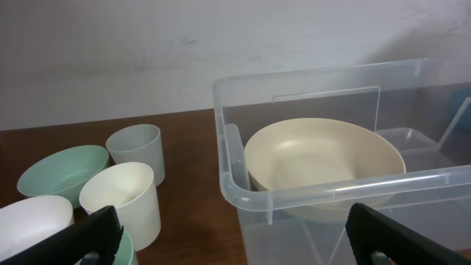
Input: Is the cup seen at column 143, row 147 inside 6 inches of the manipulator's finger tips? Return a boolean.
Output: False
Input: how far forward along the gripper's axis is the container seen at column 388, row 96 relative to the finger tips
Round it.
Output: About 34 centimeters.
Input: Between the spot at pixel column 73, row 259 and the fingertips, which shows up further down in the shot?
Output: In the shot, the spot at pixel column 73, row 259 appears further down.
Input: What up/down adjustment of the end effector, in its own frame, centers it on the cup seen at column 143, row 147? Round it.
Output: You'd move 9 centimeters down.
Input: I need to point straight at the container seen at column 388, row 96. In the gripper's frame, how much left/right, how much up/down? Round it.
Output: Go 27 centimeters right and 6 centimeters down.
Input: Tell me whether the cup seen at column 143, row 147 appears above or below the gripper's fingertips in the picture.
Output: The cup seen at column 143, row 147 appears above the gripper's fingertips in the picture.
